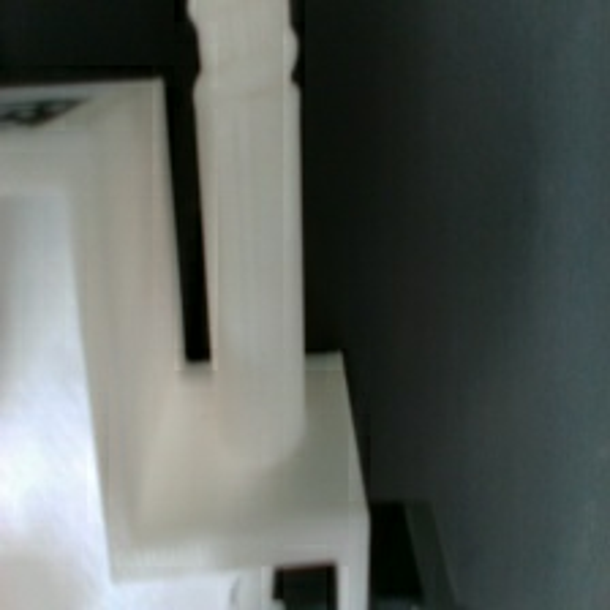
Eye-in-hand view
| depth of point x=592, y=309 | 0.087 meters |
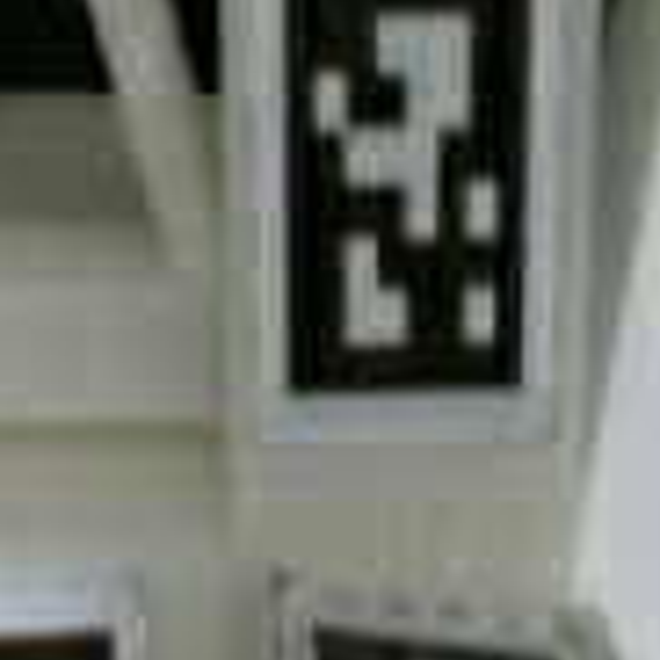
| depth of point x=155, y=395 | 0.107 meters |
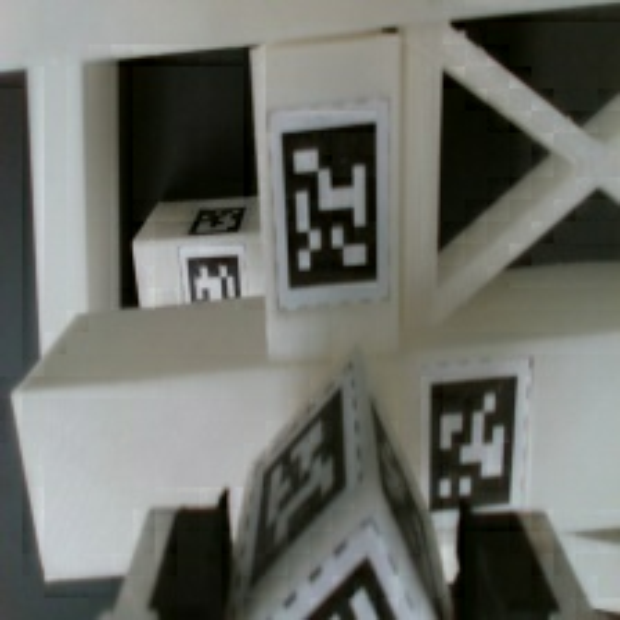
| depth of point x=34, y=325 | 0.200 meters |
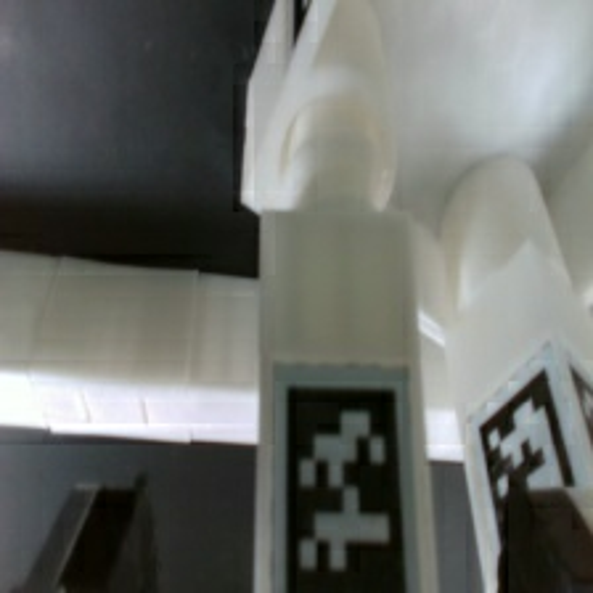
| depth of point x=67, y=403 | 0.139 meters |
